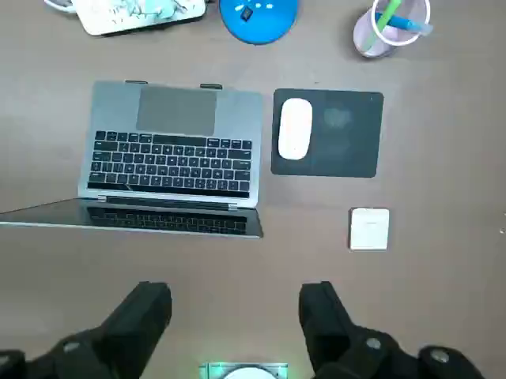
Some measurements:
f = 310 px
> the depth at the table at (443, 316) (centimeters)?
The camera is 65.9 centimeters from the table at (443, 316).
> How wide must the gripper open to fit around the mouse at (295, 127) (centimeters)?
It's about 5.8 centimeters across.
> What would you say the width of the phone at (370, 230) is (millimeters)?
Just about 79 millimeters.
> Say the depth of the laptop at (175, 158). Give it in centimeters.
Estimated at 52.9 centimeters.
